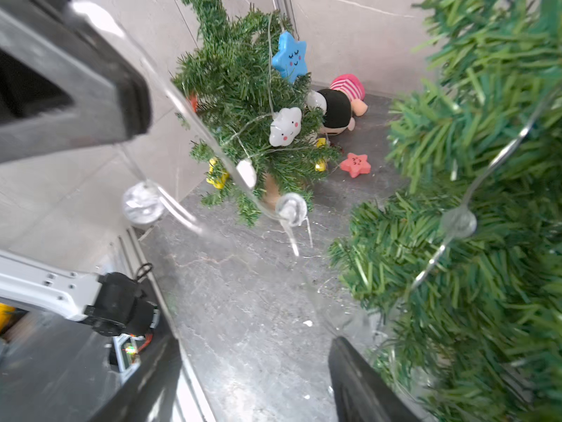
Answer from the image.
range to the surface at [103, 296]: 36 centimeters
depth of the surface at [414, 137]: 12 centimeters
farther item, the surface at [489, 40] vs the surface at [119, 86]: The surface at [489, 40]
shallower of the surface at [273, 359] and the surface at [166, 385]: The surface at [166, 385]
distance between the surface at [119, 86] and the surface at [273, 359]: 40 centimeters
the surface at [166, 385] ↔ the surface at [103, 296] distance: 39 centimeters
